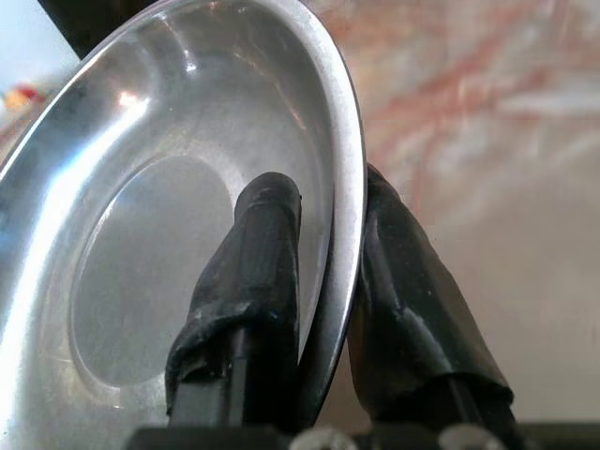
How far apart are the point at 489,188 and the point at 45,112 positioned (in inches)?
8.23

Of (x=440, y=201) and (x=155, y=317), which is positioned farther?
(x=440, y=201)

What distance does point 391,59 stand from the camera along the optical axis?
0.29m

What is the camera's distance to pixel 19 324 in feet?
0.54

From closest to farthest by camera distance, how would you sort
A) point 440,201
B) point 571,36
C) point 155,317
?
point 155,317, point 440,201, point 571,36

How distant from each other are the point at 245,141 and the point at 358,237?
0.08 m

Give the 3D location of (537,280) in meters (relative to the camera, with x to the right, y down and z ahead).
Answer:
(0.082, 0.021, 0.129)

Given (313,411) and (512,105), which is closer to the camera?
(313,411)

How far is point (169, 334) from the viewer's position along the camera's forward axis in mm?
124

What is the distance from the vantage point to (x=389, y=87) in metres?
0.26

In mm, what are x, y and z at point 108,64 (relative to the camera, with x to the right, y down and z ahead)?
(-88, -71, 173)

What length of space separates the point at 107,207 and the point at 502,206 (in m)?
0.17

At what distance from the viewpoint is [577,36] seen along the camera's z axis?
0.23 m

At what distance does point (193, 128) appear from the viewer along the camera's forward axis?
159mm

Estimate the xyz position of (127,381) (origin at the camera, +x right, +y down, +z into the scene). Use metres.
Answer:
(-0.058, 0.054, 0.127)

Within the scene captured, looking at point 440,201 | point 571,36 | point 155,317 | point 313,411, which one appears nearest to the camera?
point 313,411

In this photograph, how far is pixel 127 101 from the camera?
0.588 feet

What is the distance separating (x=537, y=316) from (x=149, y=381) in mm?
128

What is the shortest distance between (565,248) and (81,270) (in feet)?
0.64

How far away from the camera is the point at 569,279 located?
126mm

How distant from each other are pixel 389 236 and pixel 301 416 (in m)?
0.03

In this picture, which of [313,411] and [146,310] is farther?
[146,310]

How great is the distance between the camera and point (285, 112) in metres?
0.12
